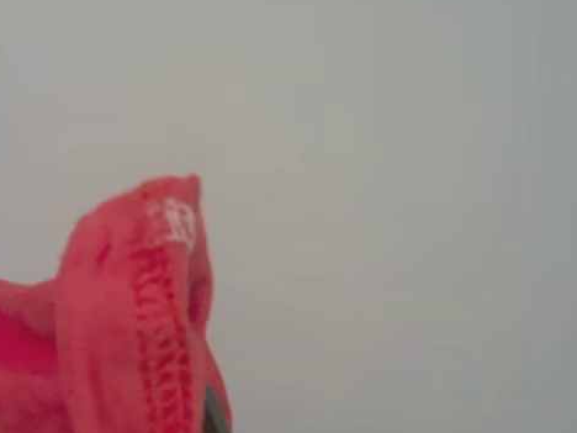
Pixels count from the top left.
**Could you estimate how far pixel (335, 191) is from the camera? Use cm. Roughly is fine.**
Close to 36 cm.

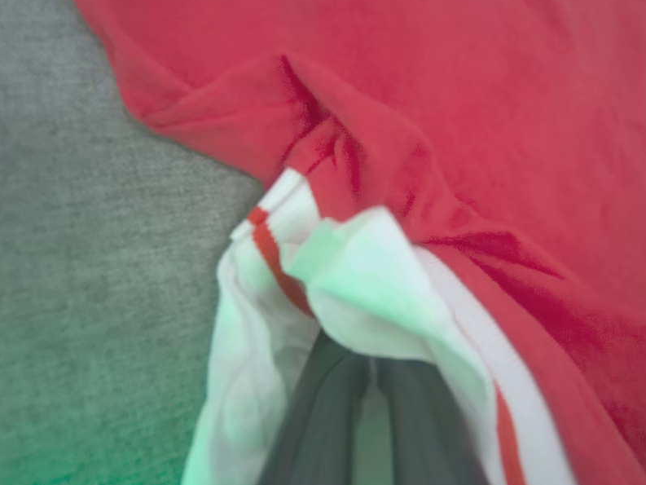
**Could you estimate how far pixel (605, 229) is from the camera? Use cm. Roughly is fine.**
Close to 12 cm.

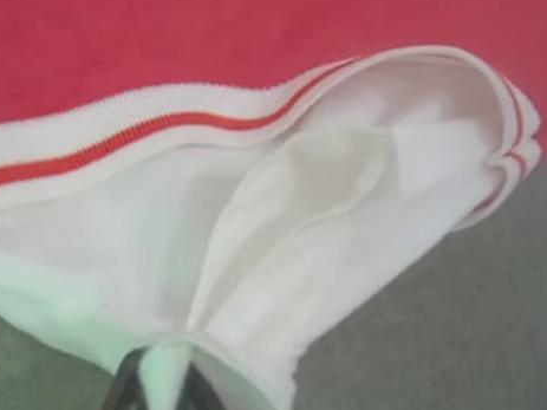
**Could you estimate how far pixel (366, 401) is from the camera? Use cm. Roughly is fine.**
Close to 17 cm.

